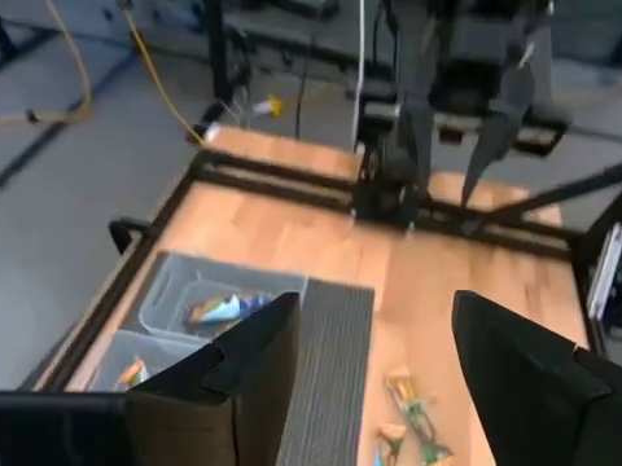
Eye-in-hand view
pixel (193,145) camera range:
7.4 ft
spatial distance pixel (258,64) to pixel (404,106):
8.7 ft
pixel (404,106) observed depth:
1.3 ft
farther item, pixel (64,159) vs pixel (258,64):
pixel (258,64)
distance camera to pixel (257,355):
0.2 ft
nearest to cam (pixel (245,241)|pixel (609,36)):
pixel (245,241)
